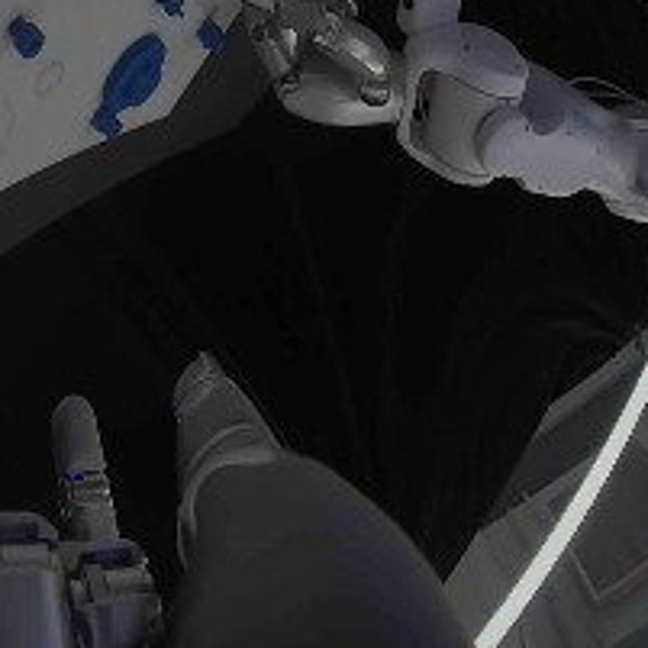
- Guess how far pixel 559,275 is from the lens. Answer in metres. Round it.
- 1.33 metres
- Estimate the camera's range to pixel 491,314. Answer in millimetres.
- 1207 millimetres
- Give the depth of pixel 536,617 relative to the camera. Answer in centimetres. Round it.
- 194 centimetres
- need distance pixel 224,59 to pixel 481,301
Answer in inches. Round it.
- 34 inches
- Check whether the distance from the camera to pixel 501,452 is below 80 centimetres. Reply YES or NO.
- NO
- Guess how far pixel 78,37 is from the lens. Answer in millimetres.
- 235 millimetres
